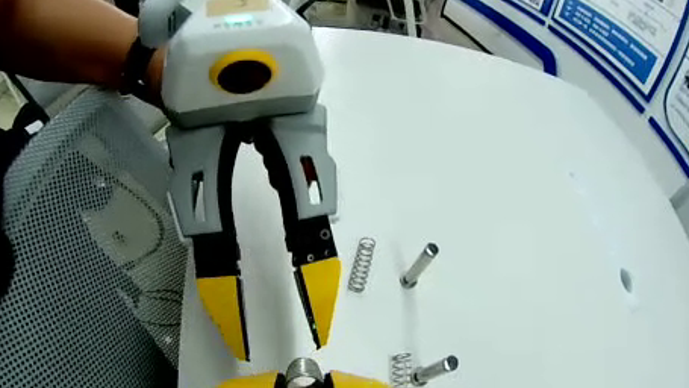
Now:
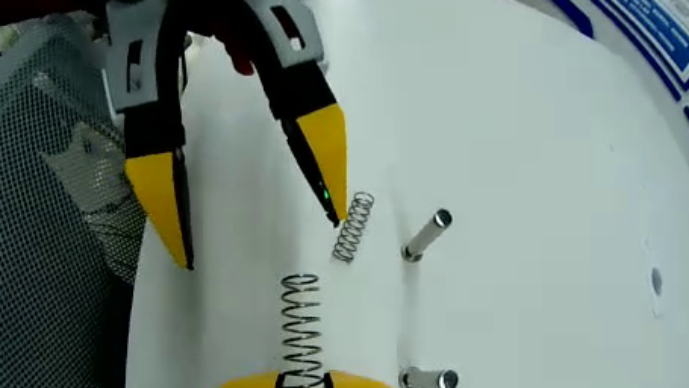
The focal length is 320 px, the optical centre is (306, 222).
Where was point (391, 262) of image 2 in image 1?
[392, 289]
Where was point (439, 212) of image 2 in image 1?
[429, 246]
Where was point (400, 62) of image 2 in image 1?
[384, 126]
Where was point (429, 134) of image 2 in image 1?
[413, 186]
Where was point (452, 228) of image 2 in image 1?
[439, 256]
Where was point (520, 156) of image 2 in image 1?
[490, 196]
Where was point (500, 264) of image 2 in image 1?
[480, 284]
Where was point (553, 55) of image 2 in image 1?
[517, 99]
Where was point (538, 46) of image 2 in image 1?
[503, 93]
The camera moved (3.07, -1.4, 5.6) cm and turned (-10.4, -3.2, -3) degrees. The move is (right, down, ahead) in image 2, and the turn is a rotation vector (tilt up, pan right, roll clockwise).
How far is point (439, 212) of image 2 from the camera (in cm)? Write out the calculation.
Same point in image 1: (429, 246)
Lens distortion: too large to triangulate
Depth ≈ 17.5 cm
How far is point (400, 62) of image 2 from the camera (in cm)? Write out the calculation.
Same point in image 1: (384, 126)
Lens distortion: too large to triangulate
Depth ≈ 32.8 cm
